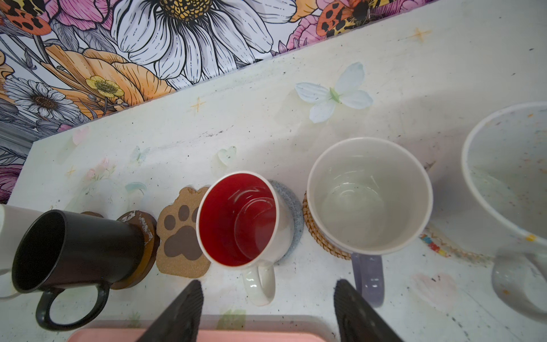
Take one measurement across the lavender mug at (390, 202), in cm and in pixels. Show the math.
Real span ≈ 8.2 cm
Endpoints: (331, 242), (428, 177)
Span in the image = √((428 − 331)² + (242 − 177)²) = 117 px
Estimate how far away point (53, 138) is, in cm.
48.9
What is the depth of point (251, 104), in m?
0.331
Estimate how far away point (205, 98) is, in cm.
37.0
